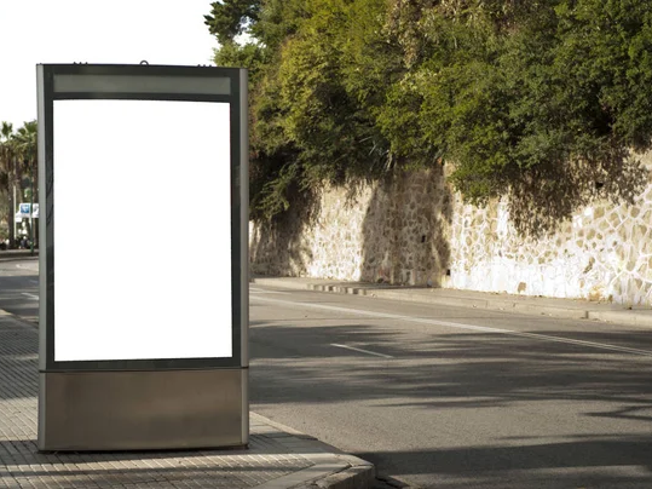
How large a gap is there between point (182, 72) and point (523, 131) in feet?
53.8

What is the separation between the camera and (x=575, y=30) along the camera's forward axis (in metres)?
20.4

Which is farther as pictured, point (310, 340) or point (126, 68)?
point (310, 340)

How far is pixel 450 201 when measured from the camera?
1119 inches

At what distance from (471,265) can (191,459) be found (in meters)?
20.9

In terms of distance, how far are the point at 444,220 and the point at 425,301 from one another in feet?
14.2

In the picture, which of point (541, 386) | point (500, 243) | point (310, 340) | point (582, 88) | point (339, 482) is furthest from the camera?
point (500, 243)

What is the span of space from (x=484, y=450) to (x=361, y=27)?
2294 centimetres

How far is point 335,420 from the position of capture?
8968 mm

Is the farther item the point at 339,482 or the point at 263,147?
the point at 263,147

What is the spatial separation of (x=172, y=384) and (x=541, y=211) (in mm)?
18169

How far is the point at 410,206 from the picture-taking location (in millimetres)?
30787

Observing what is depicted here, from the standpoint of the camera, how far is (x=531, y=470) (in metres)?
7.03

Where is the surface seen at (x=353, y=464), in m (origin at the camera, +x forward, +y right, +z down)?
(6.78, 0.18, 1.45)

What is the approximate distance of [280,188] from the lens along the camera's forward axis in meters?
37.3

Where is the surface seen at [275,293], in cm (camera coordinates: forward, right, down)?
(2897, -144, 139)

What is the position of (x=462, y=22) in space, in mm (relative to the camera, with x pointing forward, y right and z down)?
(25595, 3422, -5556)

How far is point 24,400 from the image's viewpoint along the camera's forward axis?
9.55 metres

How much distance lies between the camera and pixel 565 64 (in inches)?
797

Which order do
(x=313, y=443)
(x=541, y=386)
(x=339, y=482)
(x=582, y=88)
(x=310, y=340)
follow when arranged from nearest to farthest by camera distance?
(x=339, y=482) < (x=313, y=443) < (x=541, y=386) < (x=310, y=340) < (x=582, y=88)

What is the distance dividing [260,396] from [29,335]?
6837mm

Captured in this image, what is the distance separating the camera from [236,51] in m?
39.6
